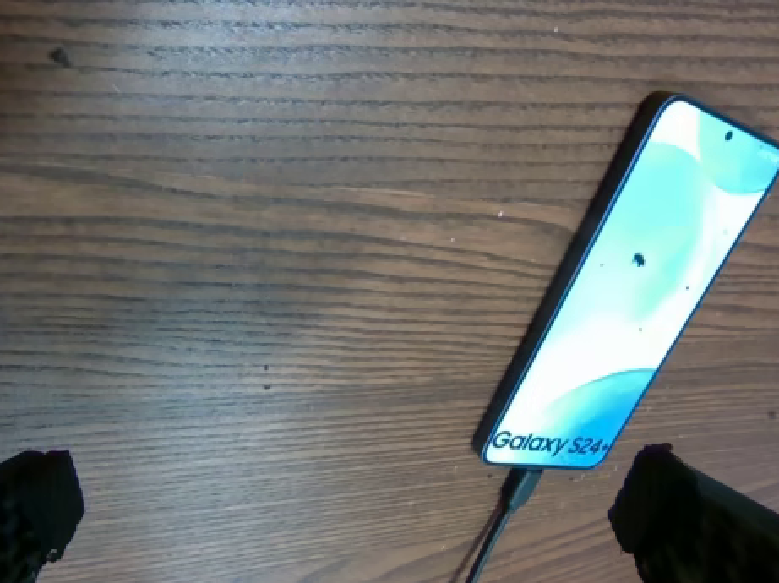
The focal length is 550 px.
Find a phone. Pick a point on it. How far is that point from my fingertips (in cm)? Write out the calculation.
Where the fingertips would meet: at (320, 483), depth ≈ 9.5 cm
Phone: at (693, 168), depth ≈ 19.7 cm
Ahead = object depth - fingertip depth = 19.7 - 9.5 = 10.2 cm
Right of the fingertips ≈ 13.4 cm
Down from the fingertips ≈ -7.7 cm
Total distance = √(ahead² + right² + down²) = √(10.2² + 13.4² + (-7.7)²) = 18.5 cm
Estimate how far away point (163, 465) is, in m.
0.186
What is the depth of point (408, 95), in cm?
15.9
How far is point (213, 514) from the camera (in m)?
0.203
